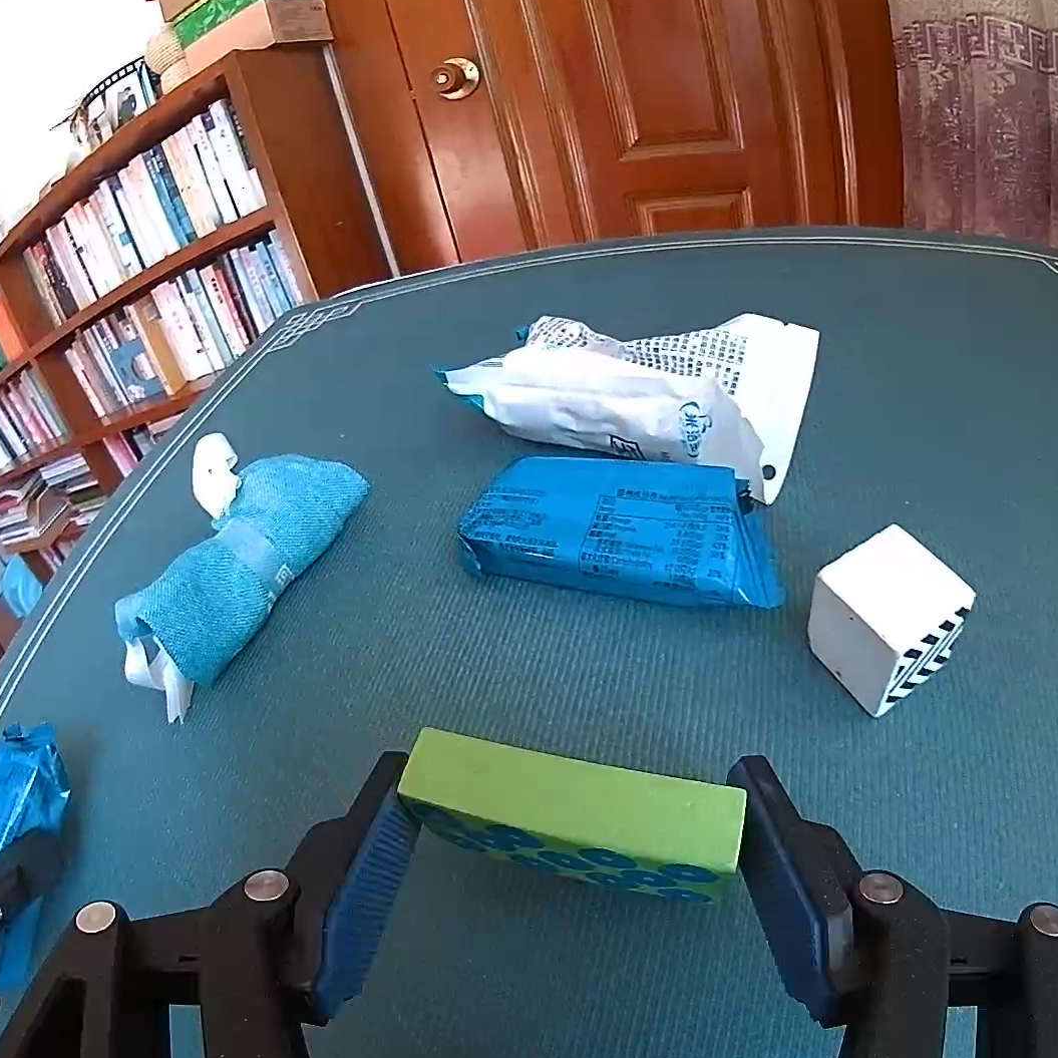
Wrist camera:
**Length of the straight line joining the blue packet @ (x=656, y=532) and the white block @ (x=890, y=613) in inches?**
Around 2.8 in.

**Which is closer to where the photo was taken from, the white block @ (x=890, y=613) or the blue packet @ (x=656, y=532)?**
The white block.

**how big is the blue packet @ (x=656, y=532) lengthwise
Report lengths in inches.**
Around 3.7 in.

